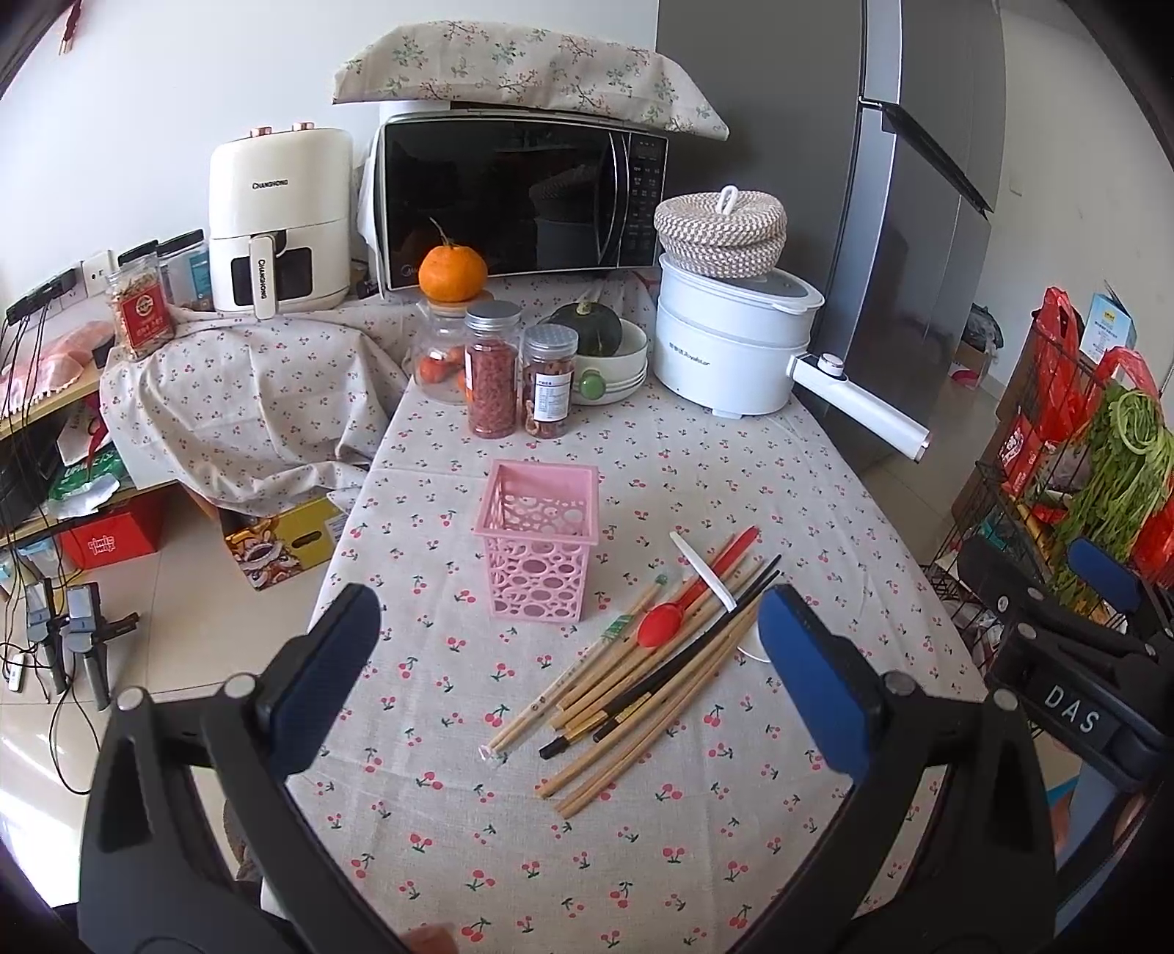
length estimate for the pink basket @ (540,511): 11.9 centimeters
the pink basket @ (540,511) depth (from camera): 35.0 centimeters
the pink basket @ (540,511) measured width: 6.7 centimeters
